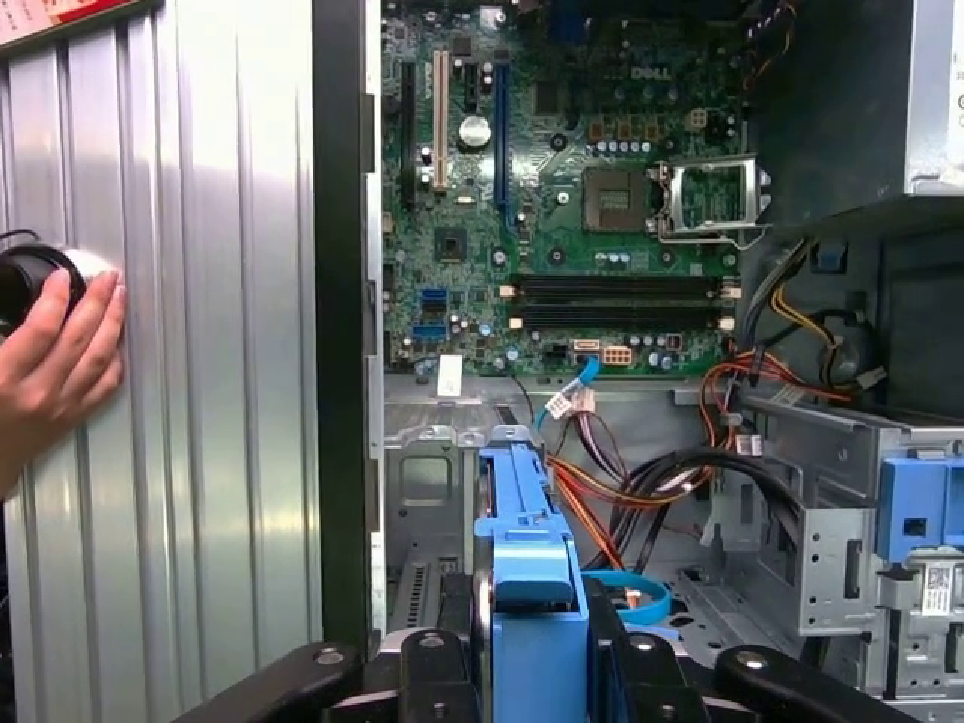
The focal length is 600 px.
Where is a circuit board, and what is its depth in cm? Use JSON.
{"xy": [523, 139], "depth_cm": 39.4}
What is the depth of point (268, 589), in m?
0.428
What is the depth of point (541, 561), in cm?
13.4
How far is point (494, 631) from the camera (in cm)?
12.7
